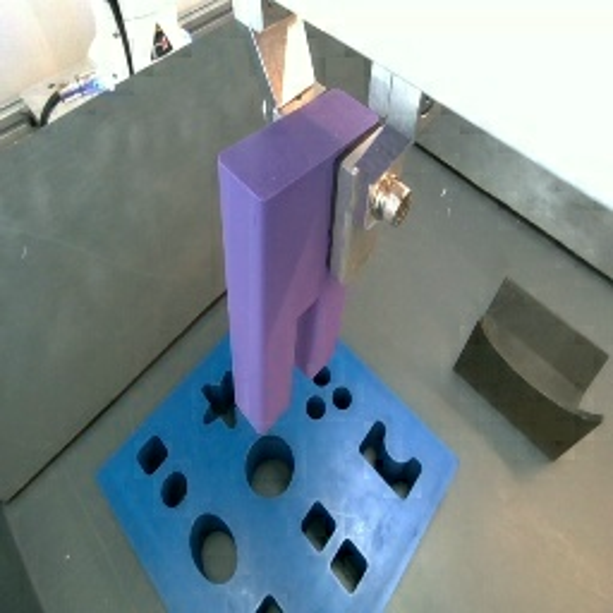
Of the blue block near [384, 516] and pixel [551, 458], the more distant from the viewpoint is pixel [551, 458].
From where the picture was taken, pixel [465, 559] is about 13.6 inches away.
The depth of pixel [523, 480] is 14.9 inches.
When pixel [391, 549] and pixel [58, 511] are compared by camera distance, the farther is pixel [58, 511].
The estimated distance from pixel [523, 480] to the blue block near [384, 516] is 6.7 inches.
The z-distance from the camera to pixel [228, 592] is 11.4 inches.
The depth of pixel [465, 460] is 15.3 inches.
